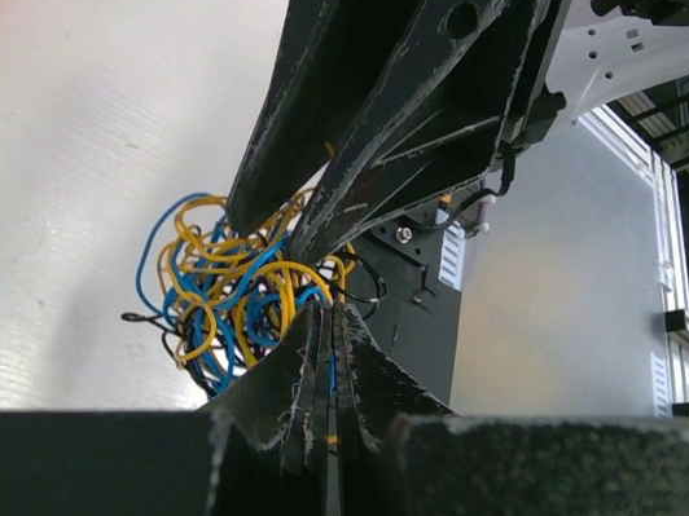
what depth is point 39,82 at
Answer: 33.7 centimeters.
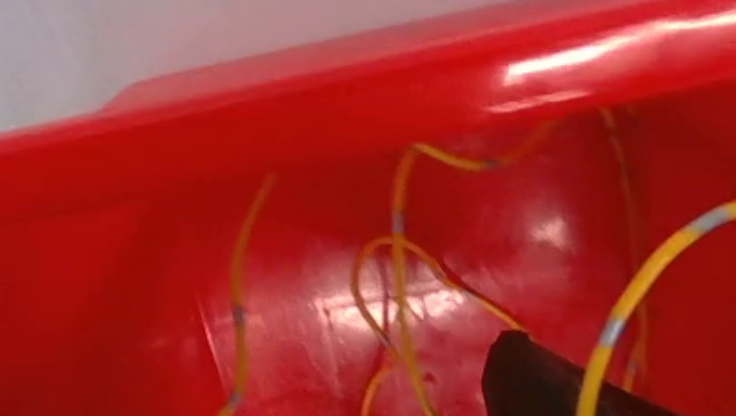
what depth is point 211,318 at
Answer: 17.7 centimeters.
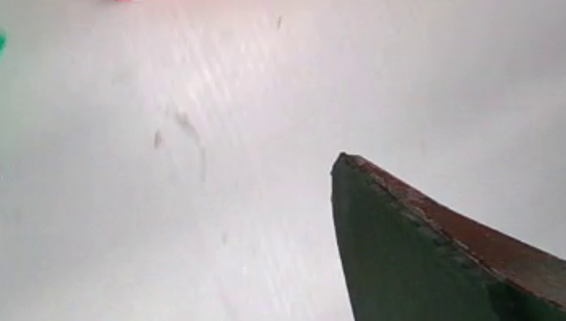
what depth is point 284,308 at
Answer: 37.3 centimeters.
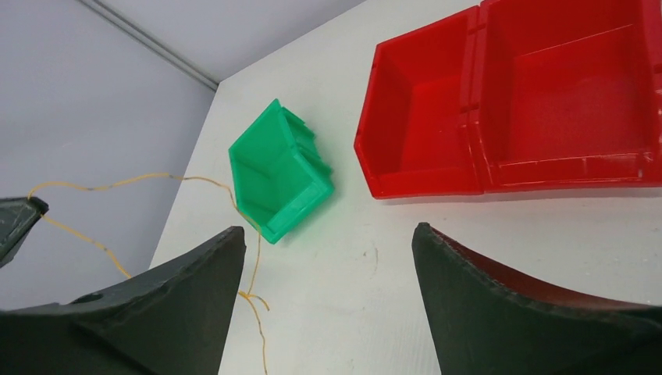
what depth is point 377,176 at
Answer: 37.0 centimeters.
